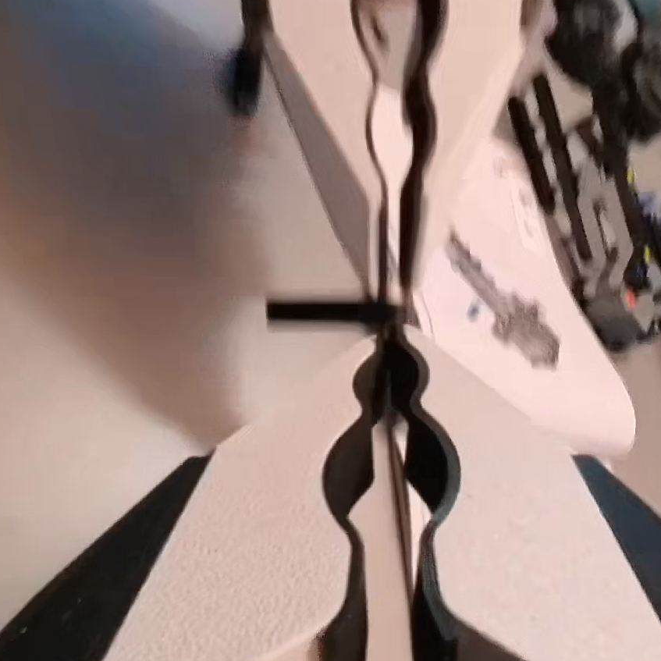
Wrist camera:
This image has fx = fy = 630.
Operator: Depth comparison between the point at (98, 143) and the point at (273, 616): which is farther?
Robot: It would be the point at (98, 143).
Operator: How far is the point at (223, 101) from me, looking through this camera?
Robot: 27.2 cm.
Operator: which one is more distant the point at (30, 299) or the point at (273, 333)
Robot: The point at (273, 333), I'd say.
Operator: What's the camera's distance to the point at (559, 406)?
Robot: Approximately 25.7 cm.
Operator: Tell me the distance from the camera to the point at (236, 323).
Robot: 22.6 cm or so.
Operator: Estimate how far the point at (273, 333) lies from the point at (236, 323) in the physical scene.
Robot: About 1.4 cm apart.
